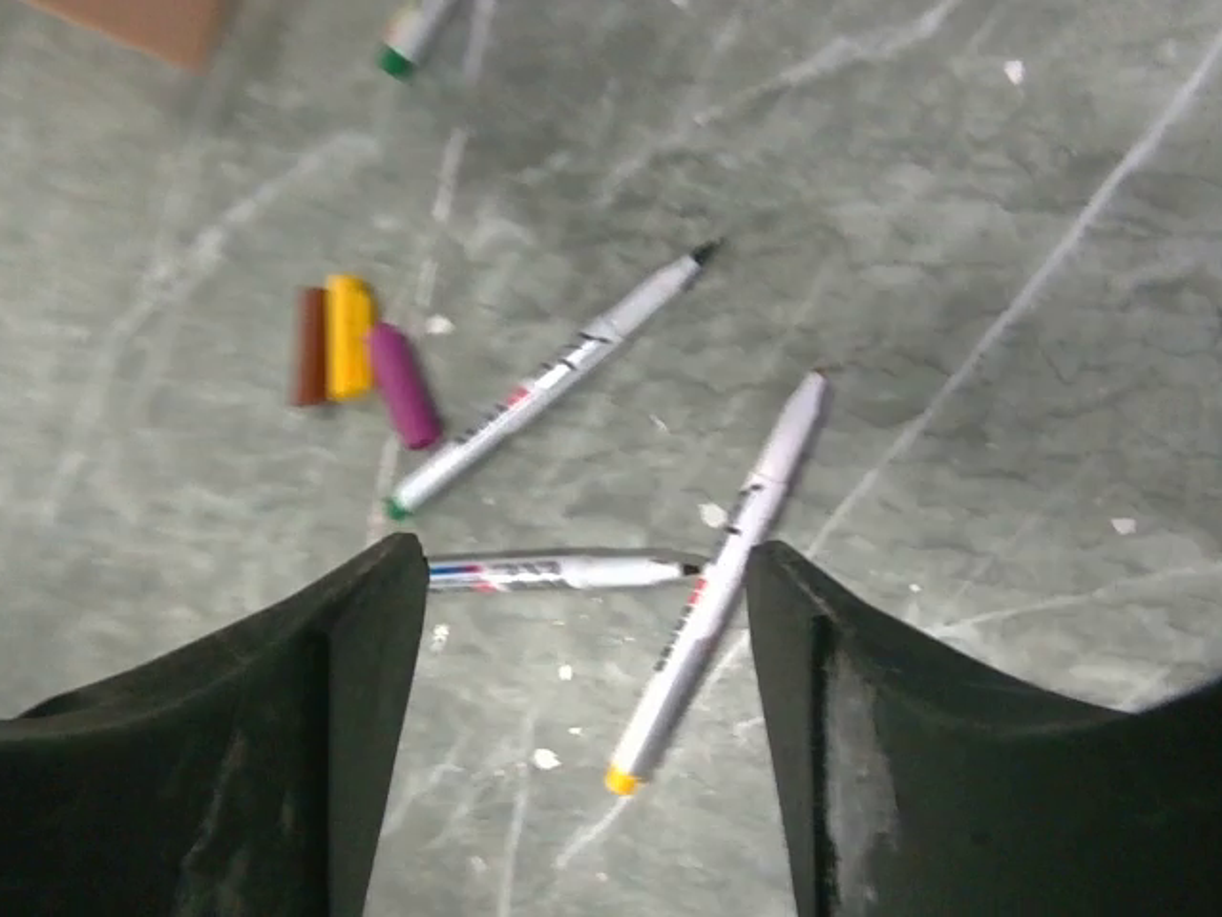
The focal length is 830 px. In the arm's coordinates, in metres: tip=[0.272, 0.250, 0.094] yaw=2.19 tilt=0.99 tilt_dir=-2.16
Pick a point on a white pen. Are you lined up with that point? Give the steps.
White pen: at (684, 660)
Spot straight below the gripper: (748, 531)
Gap right in the picture ≈ -0.016 m
Gap up in the picture ≈ -0.035 m
Picture right, in the arm's axes = (cos(yaw), sin(yaw)) = (cos(2.19), sin(2.19)) = (-0.580, 0.814)
Picture up, in the arm's axes = (-sin(yaw), cos(yaw)) = (-0.814, -0.580)
Move = gap right × picture right + gap up × picture up = -0.016 × (-0.580, 0.814) + (-0.035) × (-0.814, -0.580) = (0.038, 0.007) m
New position = tip + move = (0.272, 0.250) + (0.038, 0.007) = (0.310, 0.257) m
Length of the move = √(0.038² + 0.007²) = 0.039 m
Lined up (within 0.02 m)? 0.039 ≥ 0.02, so no
